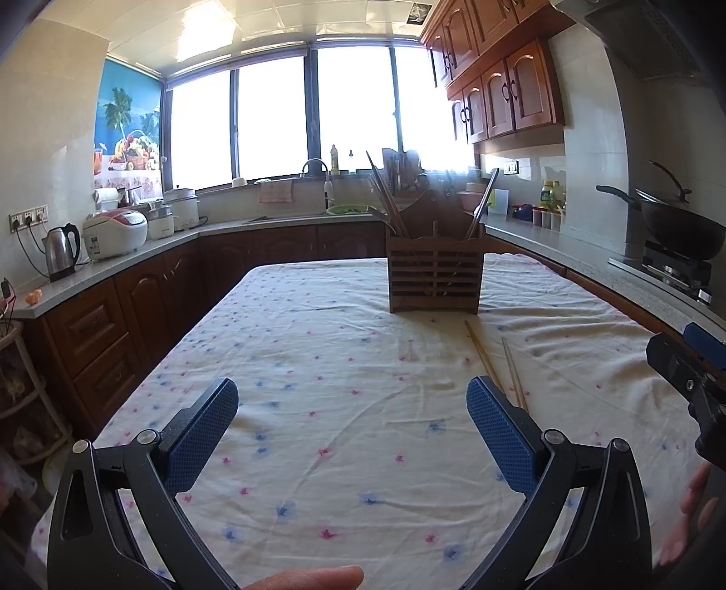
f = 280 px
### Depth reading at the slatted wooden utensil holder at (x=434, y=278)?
40.6 cm

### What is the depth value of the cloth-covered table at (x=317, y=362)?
31.5 cm

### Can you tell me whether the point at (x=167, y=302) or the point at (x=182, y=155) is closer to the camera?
The point at (x=167, y=302)

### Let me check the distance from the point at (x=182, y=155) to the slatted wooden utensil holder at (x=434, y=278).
253.3 cm

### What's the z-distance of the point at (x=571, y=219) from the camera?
82.3 cm

